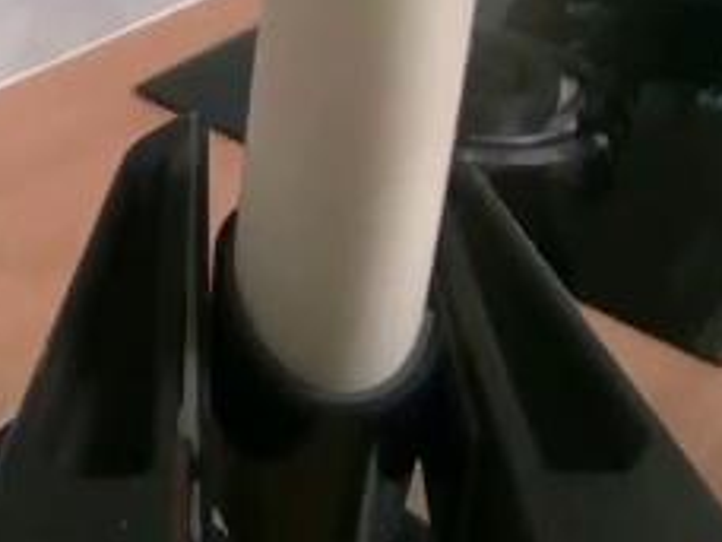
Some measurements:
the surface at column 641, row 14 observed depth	81 centimetres
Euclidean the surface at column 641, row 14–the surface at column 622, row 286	31 centimetres
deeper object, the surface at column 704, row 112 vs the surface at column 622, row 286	The surface at column 704, row 112
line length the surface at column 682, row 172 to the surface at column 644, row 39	17 centimetres
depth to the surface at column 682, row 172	68 centimetres
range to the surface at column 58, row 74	74 centimetres
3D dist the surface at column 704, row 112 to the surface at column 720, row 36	10 centimetres
